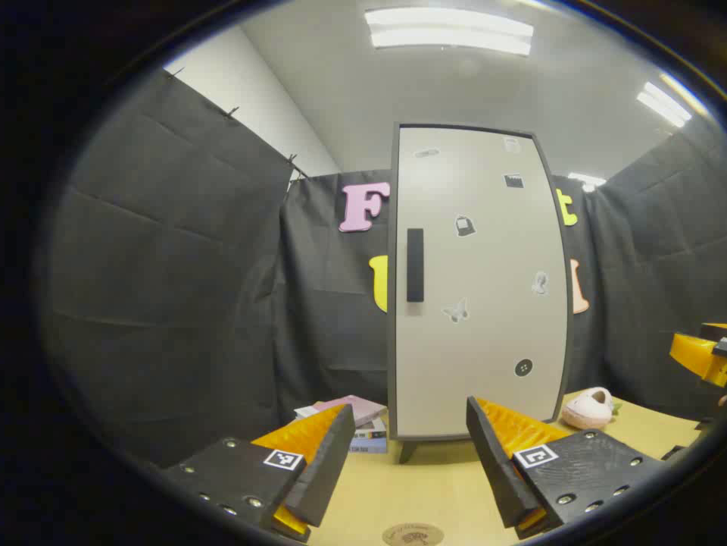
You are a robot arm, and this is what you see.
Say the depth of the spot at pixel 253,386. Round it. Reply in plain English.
88 cm from the camera.
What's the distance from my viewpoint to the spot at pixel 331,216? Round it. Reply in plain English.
Roughly 132 cm.
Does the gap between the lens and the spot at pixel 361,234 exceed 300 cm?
nope
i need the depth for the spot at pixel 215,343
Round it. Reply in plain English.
78 cm from the camera.
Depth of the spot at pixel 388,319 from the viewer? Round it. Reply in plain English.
I'd say 45 cm.
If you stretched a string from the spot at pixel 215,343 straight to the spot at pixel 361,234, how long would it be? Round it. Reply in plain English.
My estimate is 92 cm.
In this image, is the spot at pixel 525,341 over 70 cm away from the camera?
nope
